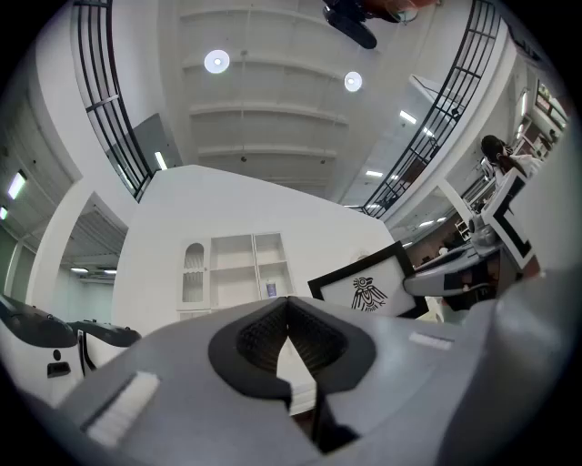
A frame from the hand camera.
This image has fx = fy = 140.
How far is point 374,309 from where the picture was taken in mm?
Maybe 162 mm.
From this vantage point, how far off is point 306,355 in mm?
Close to 81 mm.
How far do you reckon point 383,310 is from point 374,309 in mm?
Just about 13 mm.
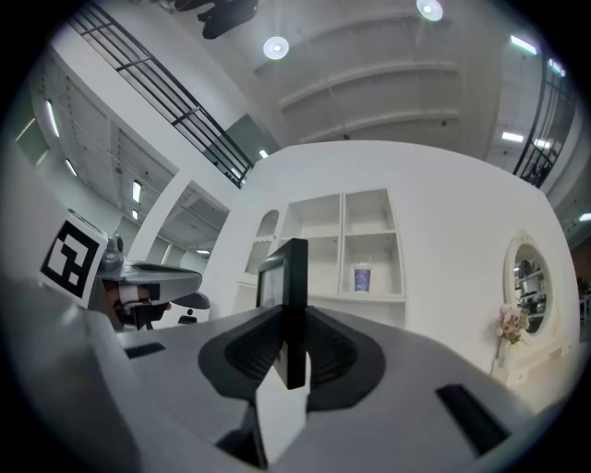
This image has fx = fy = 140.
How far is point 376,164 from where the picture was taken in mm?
Maybe 1129 mm.
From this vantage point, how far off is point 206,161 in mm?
Close to 1776 mm.
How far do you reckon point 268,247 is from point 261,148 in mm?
Just about 3704 mm.
